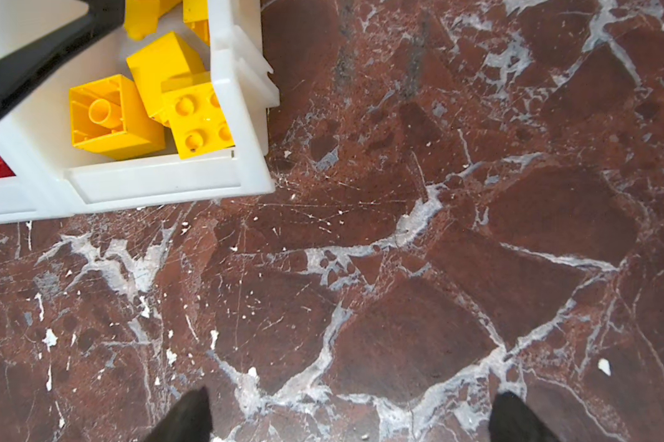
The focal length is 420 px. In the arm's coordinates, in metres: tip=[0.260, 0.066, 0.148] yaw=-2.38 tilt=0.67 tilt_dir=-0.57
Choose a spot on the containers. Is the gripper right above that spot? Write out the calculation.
Containers: at (150, 185)
Where the gripper would land: (388, 316)
Error right in the image ≈ -0.122 m
Error up in the image ≈ 0.065 m
Image right, in the arm's axes = (cos(yaw), sin(yaw)) = (cos(-2.38), sin(-2.38)) = (-0.724, -0.690)
Image up, in the arm's axes = (-sin(yaw), cos(yaw)) = (0.690, -0.724)
Move = error right × image right + error up × image up = -0.122 × (-0.724, -0.690) + 0.065 × (0.690, -0.724) = (0.133, 0.037) m
New position = tip + move = (0.260, 0.066) + (0.133, 0.037) = (0.393, 0.103) m
Distance to move = √(0.133² + 0.037²) = 0.138 m
Lined up (within 0.02 m)? 0.138 ≥ 0.02, so no
